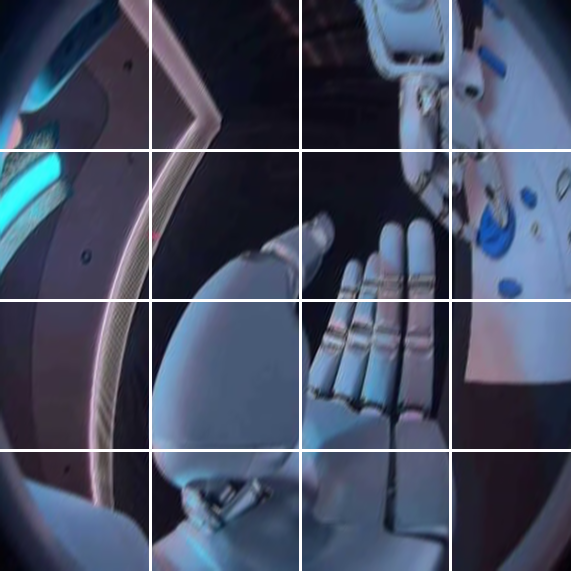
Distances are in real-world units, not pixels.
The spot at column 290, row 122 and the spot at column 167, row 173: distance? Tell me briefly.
They're about 1060 mm apart.
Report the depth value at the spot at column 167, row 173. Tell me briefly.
It's about 1219 mm away.
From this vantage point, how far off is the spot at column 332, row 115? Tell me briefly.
966 mm, roughly.
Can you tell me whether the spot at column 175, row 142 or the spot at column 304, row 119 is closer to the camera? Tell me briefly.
That's the spot at column 304, row 119.
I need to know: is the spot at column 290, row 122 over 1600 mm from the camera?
no
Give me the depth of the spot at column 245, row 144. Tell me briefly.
Somewhere near 1201 mm.
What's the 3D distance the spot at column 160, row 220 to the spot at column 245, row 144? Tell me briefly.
Around 820 mm.
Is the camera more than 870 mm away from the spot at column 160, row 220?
yes
